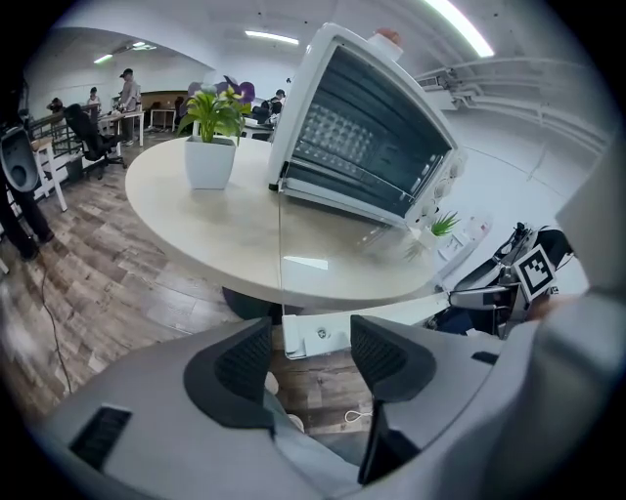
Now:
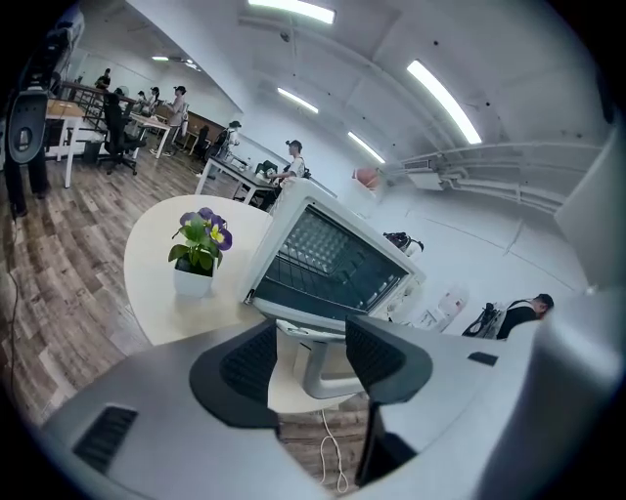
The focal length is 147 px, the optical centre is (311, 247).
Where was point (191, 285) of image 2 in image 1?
[208, 166]
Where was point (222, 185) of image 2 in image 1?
hidden
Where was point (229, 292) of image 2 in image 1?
[254, 184]
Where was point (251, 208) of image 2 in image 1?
[254, 141]
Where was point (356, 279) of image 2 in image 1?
[391, 174]
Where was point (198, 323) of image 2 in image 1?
[222, 208]
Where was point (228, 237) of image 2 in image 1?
[249, 90]
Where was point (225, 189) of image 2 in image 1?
hidden
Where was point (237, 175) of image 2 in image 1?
hidden
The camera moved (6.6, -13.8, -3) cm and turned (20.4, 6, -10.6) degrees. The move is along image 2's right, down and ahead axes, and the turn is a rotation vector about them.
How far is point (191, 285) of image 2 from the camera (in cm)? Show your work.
In image 1: (208, 166)
Lens distortion: too large to triangulate
Estimated depth ≈ 20.5 cm
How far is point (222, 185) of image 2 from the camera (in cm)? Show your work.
In image 1: hidden, so can't triangulate
Estimated depth ≈ 312.3 cm
